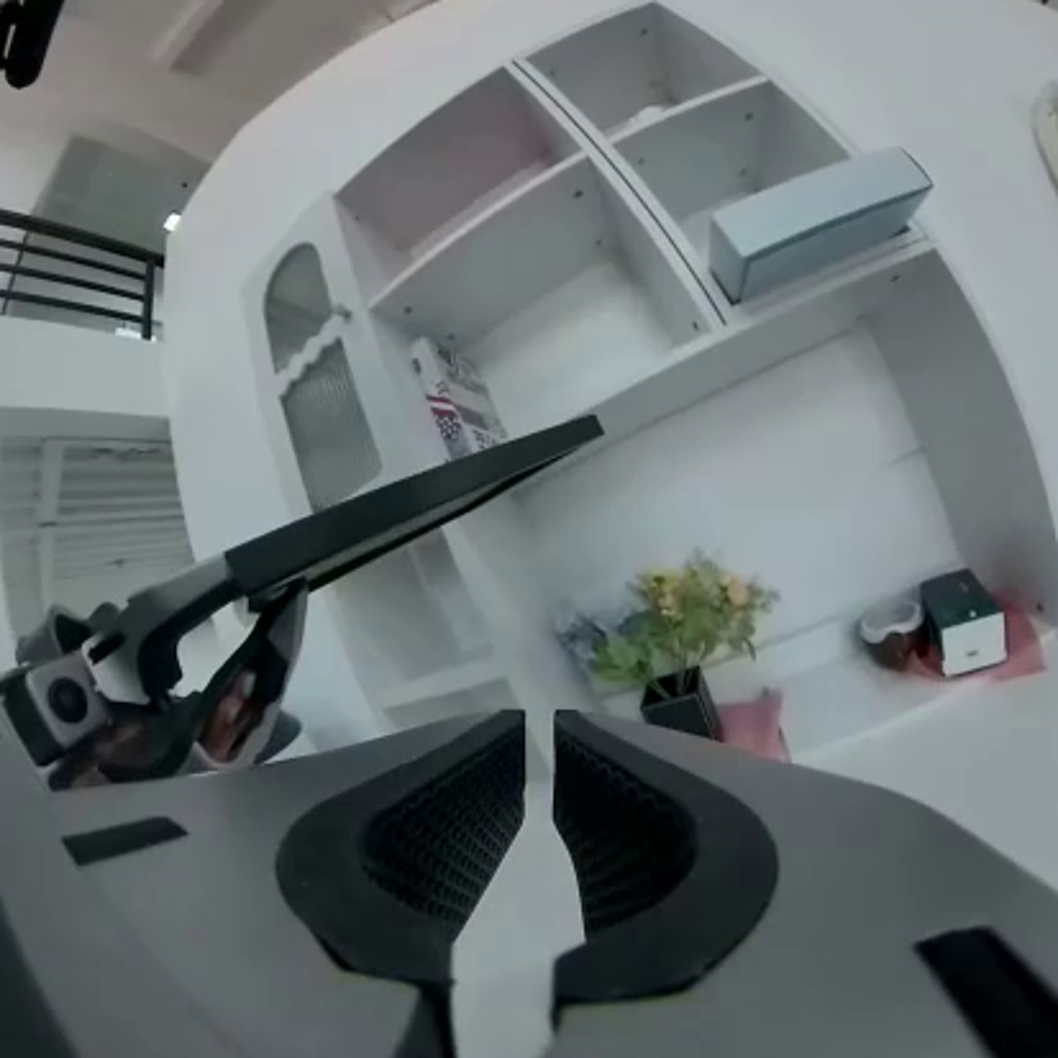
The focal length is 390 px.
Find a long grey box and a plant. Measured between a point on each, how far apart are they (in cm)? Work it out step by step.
Long grey box: at (831, 213), depth ≈ 26.3 cm
Plant: at (695, 610), depth ≈ 57.6 cm
Offset in the image plane ≈ 43.5 cm
Depth offset = 57.6 - 26.3 = 31.3 cm
Total distance = √(offset in the image plane² + depth offset²) = √(43.5² + 31.3²) = 53.6 cm
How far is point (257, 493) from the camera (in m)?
1.060
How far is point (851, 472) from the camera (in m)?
0.542
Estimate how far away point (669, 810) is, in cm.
6.1
